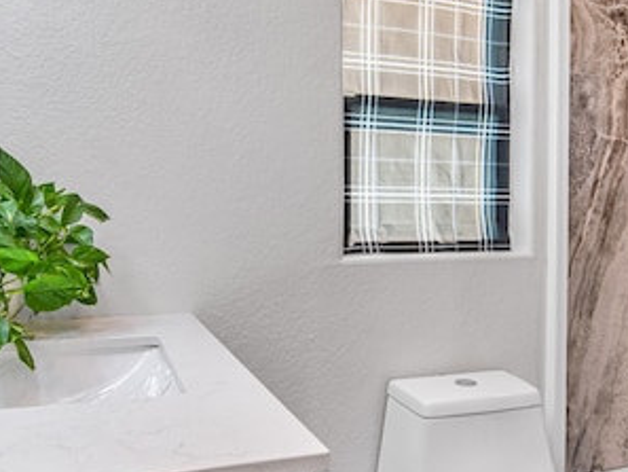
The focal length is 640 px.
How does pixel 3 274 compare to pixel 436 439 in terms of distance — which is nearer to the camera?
pixel 3 274

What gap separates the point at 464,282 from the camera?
1.91 m

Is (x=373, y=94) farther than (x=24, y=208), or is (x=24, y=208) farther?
(x=373, y=94)

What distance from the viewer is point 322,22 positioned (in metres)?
1.74

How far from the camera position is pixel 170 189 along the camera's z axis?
1.63 meters

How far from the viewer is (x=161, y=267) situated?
163 centimetres

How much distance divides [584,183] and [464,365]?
0.71 meters

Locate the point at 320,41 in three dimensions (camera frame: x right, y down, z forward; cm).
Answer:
(2, -54, 175)

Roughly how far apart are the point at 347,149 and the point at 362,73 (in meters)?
0.23

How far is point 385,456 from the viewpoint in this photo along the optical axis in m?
1.78

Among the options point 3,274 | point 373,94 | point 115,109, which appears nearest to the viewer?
point 3,274

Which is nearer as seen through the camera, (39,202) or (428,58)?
(39,202)

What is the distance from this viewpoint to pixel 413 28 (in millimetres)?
1934

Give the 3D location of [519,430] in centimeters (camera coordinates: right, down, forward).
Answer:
(56, 53, 172)

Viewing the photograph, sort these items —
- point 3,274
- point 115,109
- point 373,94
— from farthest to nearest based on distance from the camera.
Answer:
point 373,94 → point 115,109 → point 3,274

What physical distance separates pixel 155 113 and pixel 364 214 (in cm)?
67

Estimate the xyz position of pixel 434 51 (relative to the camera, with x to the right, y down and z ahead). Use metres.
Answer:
(0.38, -0.58, 1.96)

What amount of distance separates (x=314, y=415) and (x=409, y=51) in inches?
43.7

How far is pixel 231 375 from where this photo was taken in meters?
1.04

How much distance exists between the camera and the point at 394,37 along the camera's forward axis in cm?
191

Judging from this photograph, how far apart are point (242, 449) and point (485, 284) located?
1351mm

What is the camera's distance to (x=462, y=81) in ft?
6.53

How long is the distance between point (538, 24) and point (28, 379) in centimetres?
170
